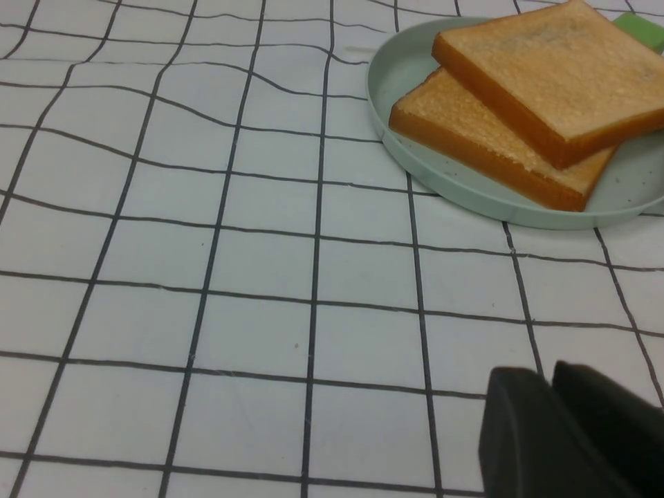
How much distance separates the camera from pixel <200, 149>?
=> around 33.1 cm
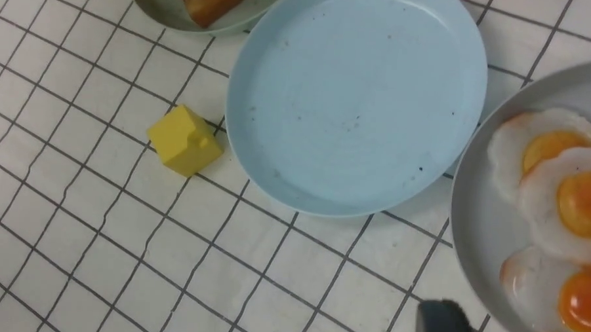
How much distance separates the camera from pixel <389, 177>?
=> around 40.5 cm
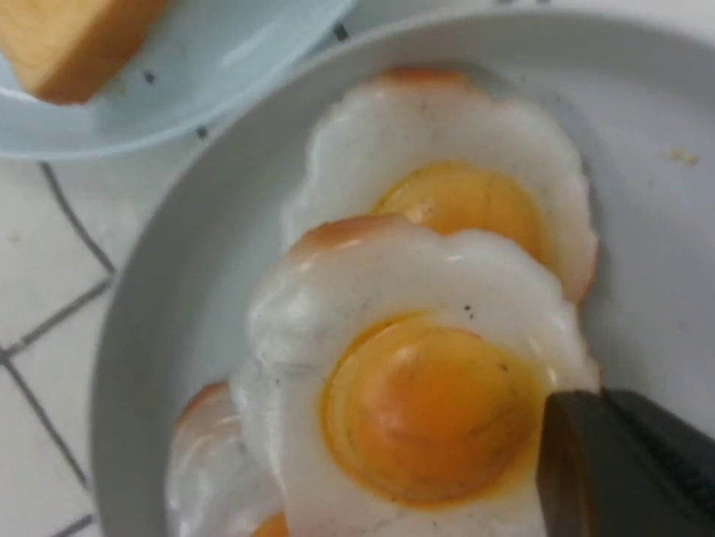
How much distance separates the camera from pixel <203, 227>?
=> around 15.7 cm
